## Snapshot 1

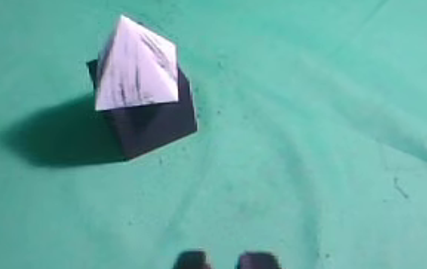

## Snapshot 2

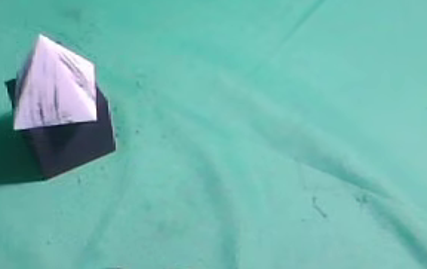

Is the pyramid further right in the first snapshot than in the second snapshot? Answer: yes
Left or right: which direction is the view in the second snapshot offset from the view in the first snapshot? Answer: right
